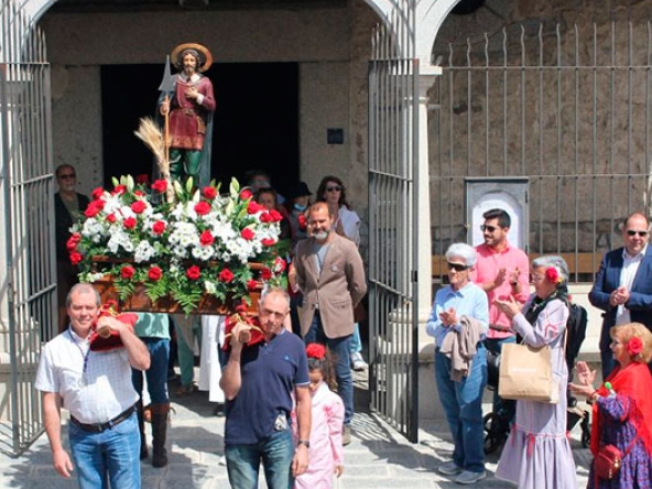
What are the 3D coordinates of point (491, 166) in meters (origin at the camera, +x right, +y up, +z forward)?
(1.55, 0.73, 12.54)

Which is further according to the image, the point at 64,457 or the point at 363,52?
the point at 363,52

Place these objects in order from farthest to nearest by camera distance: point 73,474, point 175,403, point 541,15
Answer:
point 541,15 > point 175,403 > point 73,474

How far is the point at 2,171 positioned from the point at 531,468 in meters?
4.24

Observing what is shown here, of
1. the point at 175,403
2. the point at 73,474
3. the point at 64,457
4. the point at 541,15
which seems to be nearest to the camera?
the point at 64,457

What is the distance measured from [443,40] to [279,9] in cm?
156

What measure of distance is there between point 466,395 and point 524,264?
114 cm

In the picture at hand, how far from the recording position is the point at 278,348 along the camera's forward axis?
22.4 ft

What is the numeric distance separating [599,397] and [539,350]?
92 centimetres

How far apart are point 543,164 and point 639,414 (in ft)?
18.7

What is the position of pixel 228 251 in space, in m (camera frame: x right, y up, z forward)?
(-0.55, -0.04, 7.53)

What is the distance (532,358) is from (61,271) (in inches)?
198

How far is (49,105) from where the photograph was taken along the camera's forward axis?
9.75m

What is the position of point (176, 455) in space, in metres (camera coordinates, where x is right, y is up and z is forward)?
(-1.03, -1.46, 9.16)

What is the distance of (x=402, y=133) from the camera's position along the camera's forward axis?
9646 millimetres

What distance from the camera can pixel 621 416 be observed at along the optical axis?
704cm

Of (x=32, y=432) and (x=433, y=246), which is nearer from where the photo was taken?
(x=32, y=432)

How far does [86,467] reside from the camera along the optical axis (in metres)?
6.82

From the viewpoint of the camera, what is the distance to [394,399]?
988 cm

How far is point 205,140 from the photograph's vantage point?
9.29 metres

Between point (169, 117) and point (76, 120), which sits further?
point (76, 120)

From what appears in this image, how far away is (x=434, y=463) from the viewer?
9085 millimetres

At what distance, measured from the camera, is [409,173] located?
955 centimetres
